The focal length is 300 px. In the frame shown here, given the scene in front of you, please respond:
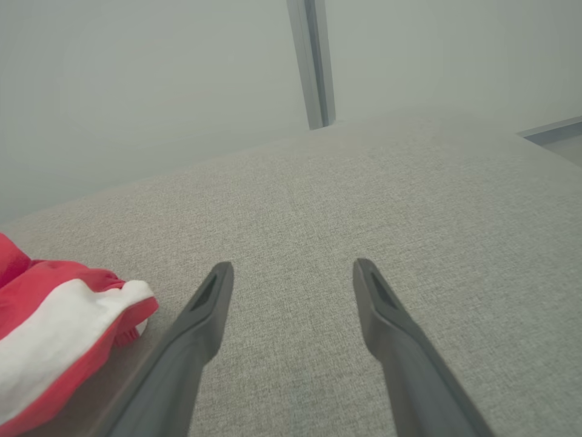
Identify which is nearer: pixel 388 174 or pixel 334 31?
pixel 388 174

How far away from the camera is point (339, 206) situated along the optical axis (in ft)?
0.819

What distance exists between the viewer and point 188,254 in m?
0.236

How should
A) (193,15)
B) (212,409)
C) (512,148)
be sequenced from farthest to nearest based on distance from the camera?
(193,15)
(512,148)
(212,409)

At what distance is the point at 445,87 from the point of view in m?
0.659

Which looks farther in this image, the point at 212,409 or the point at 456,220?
the point at 456,220

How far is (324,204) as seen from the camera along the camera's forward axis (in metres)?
0.255

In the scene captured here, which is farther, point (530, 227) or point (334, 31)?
point (334, 31)

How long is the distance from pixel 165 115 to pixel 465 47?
624 millimetres

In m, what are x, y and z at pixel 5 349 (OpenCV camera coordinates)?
(-0.118, 0.054, 0.118)

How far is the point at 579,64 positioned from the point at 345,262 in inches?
35.31

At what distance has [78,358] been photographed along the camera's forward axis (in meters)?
0.123

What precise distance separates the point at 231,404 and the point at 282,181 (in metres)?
0.196

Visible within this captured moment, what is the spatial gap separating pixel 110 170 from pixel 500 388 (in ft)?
2.280

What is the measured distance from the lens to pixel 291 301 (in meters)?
0.189

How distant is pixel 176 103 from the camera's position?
22.28 inches

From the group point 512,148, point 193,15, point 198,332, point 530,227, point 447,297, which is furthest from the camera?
point 193,15

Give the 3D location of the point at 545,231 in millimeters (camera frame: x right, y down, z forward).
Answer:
(167, 9, 193)

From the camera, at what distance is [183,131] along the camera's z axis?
59.9 centimetres

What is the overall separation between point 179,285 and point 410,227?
0.562ft

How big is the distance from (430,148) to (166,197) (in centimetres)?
27.5

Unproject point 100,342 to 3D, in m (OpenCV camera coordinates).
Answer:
(-0.084, 0.054, 0.129)

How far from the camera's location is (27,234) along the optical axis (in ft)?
1.043
